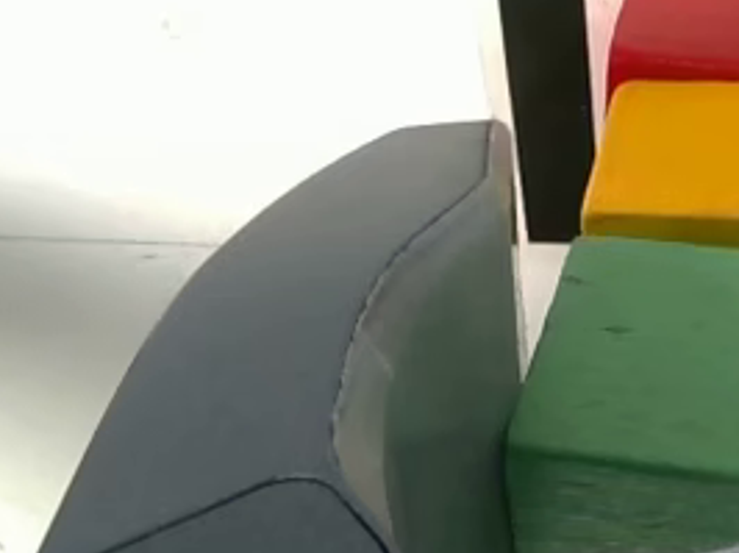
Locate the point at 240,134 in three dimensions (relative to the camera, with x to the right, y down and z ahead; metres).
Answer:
(-0.030, -0.034, 0.263)

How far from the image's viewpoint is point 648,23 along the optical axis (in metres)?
0.188

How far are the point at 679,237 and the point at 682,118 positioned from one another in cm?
2.7

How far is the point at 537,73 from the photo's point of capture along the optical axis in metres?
0.229

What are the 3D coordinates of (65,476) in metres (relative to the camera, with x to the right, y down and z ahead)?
(-0.098, 0.065, 0.371)

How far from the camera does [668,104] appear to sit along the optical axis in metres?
0.170

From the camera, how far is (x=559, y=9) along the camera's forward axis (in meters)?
0.219

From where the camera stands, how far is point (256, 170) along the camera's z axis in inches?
10.58

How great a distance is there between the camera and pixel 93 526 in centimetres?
7.8

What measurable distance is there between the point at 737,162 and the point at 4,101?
192mm

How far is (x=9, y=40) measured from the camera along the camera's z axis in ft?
0.877

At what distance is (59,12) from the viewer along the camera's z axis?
0.257m

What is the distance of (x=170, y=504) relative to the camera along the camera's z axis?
0.078 m

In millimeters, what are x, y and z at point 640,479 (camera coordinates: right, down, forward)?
(27, 21, 108)

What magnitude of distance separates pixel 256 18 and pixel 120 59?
38mm
